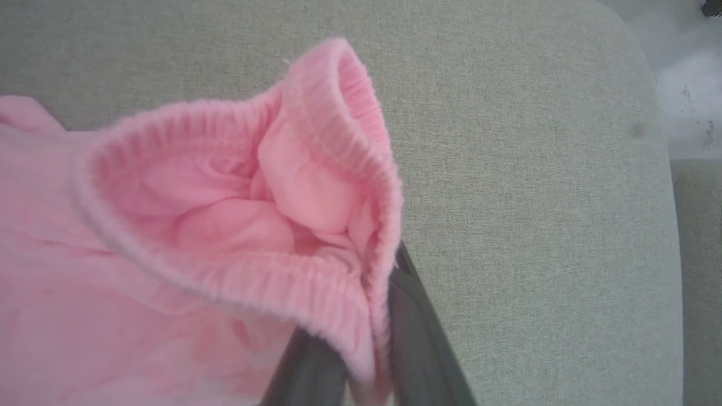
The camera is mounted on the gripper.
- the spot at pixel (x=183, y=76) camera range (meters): 0.17
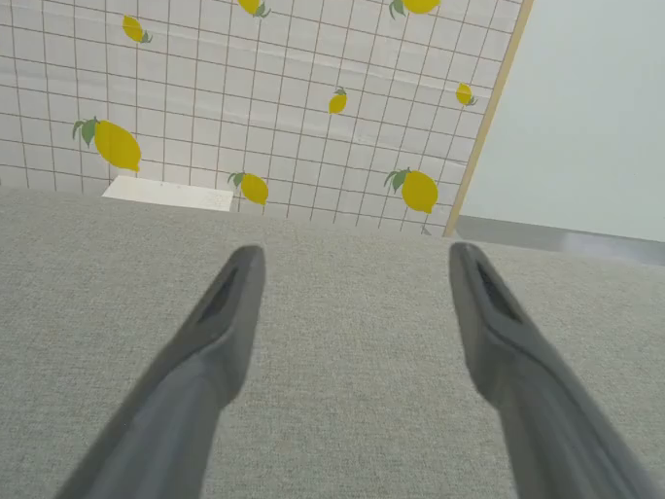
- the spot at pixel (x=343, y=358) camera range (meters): 0.29
